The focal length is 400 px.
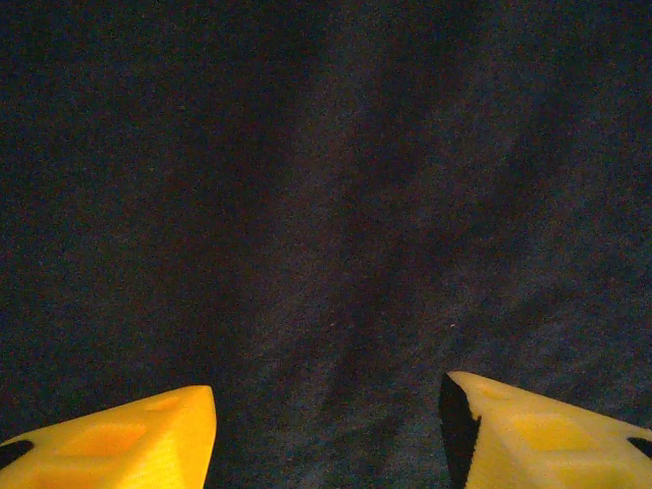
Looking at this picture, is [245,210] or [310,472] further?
[310,472]

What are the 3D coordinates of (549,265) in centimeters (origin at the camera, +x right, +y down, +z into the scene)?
(7.6, 0.7, 13.2)

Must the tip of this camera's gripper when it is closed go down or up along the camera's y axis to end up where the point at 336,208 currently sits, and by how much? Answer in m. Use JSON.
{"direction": "up", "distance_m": 0.046}

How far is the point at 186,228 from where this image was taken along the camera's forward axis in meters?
0.119

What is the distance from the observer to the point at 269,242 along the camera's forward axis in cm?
12.3

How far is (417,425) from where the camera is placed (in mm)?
142

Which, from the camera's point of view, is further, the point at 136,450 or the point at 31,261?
the point at 31,261

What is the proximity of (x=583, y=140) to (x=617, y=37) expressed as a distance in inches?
1.19

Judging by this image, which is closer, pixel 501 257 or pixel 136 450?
pixel 136 450

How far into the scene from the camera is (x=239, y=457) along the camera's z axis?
0.139 meters

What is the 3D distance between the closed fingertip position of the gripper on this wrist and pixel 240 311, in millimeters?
45

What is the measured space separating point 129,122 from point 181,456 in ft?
0.285

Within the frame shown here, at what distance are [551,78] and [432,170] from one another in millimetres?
44

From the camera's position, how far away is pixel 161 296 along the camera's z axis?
0.404ft

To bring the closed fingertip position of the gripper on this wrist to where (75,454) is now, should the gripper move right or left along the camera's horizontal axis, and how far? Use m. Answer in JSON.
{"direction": "left", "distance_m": 0.041}

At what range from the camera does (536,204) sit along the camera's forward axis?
0.416 feet

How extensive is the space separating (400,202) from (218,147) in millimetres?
57

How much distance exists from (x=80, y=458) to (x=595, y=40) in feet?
0.528

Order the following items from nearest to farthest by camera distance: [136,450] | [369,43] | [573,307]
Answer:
[136,450]
[369,43]
[573,307]

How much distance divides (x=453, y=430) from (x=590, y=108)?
0.343 feet

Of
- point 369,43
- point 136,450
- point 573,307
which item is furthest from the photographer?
point 573,307

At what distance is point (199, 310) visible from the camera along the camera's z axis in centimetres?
12.5

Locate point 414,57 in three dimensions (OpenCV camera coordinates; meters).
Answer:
(0.027, -0.054, 0.114)

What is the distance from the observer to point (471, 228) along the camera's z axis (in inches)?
5.00

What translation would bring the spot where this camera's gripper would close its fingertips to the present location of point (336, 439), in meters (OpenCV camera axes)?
(0.004, 0.034, 0.047)

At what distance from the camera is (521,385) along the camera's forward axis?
0.467 feet

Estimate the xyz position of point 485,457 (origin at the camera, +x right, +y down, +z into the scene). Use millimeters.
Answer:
(28, 37, 68)
